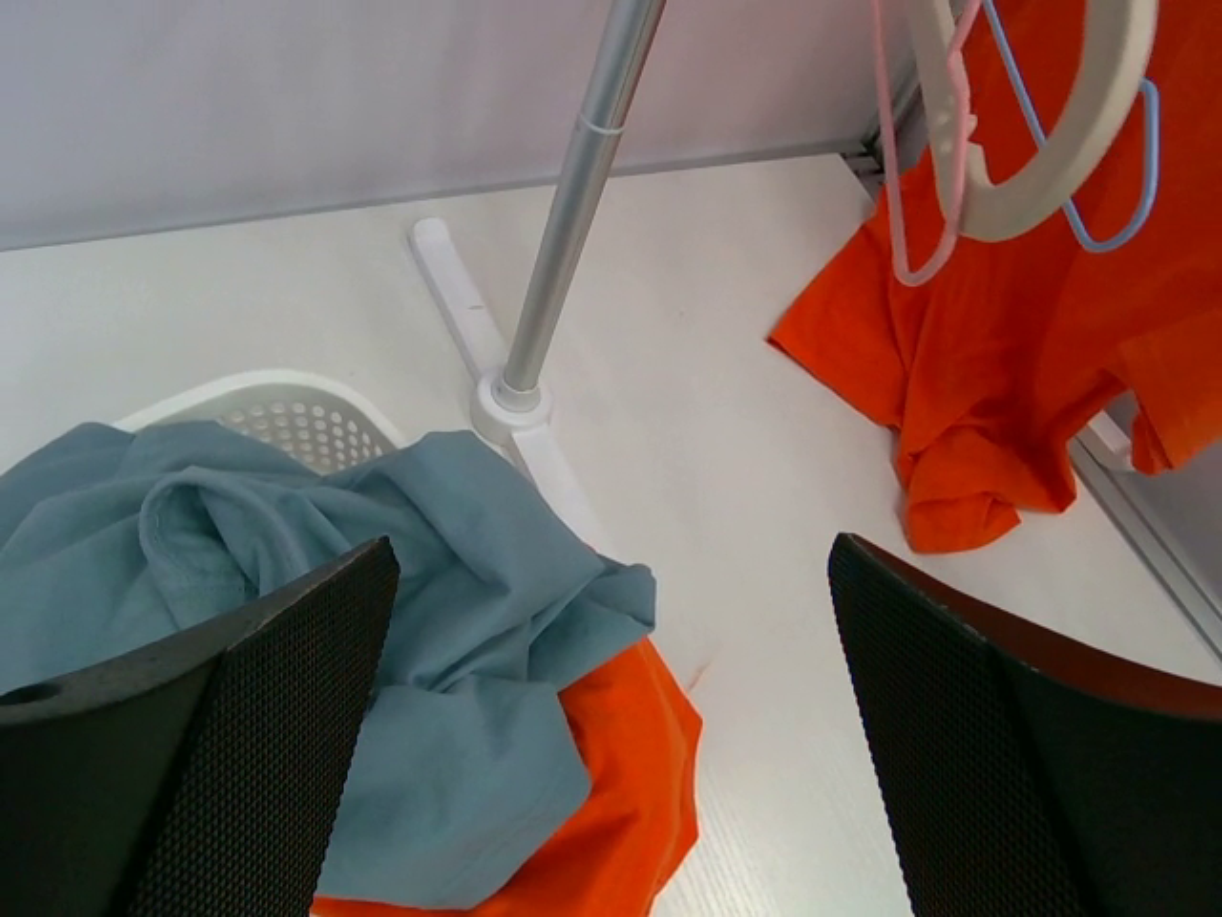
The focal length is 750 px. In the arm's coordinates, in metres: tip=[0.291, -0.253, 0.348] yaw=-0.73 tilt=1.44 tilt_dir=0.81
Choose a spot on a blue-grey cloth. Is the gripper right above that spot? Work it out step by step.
Blue-grey cloth: at (138, 535)
Where the gripper would land: (519, 744)
Error right in the image ≈ -0.179 m
Error up in the image ≈ 0.087 m
Image right, in the arm's axes = (cos(yaw), sin(yaw)) = (cos(-0.73), sin(-0.73)) = (0.745, -0.667)
Image up, in the arm's axes = (-sin(yaw), cos(yaw)) = (0.667, 0.745)
Move = error right × image right + error up × image up = -0.179 × (0.745, -0.667) + 0.087 × (0.667, 0.745) = (-0.075, 0.184) m
Target = tip + move = (0.291, -0.253) + (-0.075, 0.184) = (0.216, -0.069) m
Length of the move = √((-0.075)² + 0.184²) = 0.199 m
Lined up (within 0.02 m)? 0.199 ≥ 0.02, so no
